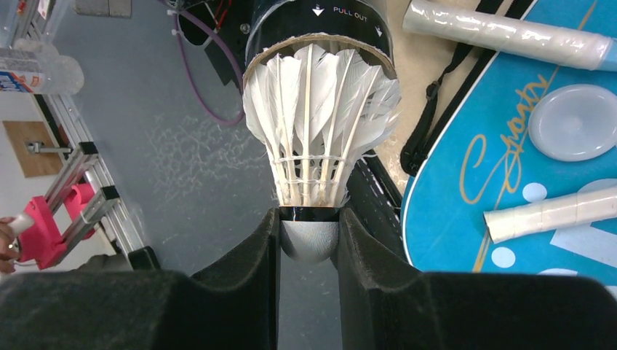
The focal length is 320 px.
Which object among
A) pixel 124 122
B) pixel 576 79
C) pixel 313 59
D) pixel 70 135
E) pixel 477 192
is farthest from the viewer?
pixel 70 135

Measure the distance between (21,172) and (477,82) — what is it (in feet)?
9.349

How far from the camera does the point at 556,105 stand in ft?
0.882

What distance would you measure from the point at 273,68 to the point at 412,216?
0.269 meters

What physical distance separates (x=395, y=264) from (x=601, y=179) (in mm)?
295

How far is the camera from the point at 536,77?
0.907 feet

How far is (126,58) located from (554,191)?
664 millimetres

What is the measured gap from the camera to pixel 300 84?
0.121m

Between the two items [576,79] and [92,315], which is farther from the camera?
[576,79]

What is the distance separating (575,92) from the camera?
0.857ft

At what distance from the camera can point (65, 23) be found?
0.644 meters

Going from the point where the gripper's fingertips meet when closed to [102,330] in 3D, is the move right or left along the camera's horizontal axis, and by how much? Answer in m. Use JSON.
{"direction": "left", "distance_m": 0.019}

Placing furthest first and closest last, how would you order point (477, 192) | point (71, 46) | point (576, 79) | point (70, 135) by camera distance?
1. point (70, 135)
2. point (71, 46)
3. point (477, 192)
4. point (576, 79)

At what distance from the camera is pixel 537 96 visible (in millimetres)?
279

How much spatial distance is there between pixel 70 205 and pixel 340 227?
0.894 metres

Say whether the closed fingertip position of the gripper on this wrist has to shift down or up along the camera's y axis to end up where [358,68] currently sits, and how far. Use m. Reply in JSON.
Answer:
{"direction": "up", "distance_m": 0.058}

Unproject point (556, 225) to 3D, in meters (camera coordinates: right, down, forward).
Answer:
(0.214, 0.040, 0.277)

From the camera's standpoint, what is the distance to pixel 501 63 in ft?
0.938

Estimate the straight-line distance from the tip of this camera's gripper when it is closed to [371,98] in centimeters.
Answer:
5.8

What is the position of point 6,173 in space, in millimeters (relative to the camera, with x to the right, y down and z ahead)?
(-2048, -42, 2081)

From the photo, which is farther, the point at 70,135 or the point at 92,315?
the point at 70,135

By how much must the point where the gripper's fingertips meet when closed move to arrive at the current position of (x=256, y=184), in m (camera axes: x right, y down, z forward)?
(-0.083, -0.010, 0.314)

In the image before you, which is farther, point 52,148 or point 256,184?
point 52,148

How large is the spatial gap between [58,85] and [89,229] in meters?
0.327

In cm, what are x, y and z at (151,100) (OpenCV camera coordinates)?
(-28.5, -14.0, 54.9)

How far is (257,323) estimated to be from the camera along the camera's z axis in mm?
68

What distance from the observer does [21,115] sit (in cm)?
232.6
